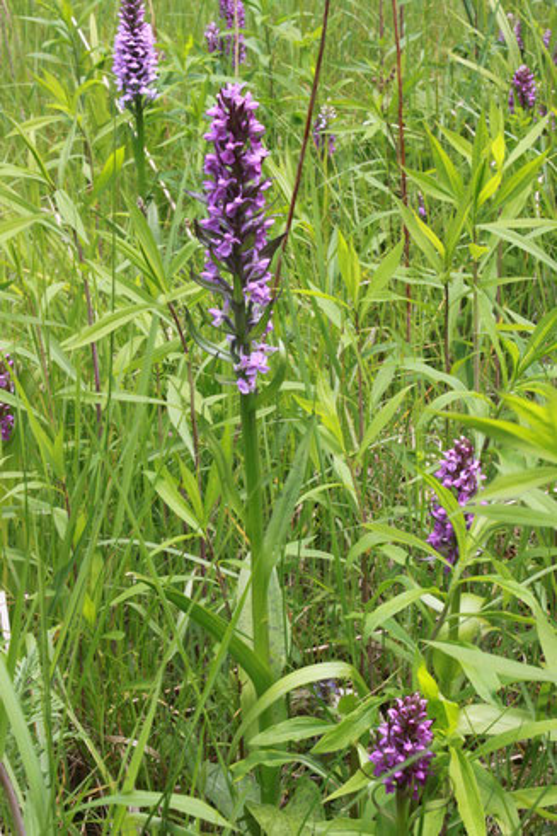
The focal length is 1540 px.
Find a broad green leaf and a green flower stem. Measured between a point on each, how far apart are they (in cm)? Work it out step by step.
Broad green leaf: at (162, 801), depth ≈ 63.6 cm
Green flower stem: at (258, 571), depth ≈ 65.9 cm
Difference in the image plane ≈ 10.0 cm
Depth difference = 65.9 − 63.6 = 2.3 cm
Distance = √(difference in the image plane² + depth difference²) = √(10.0² + 2.3²) = 10.3 cm
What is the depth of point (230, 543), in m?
0.819
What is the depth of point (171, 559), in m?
0.812
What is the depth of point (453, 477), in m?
0.718
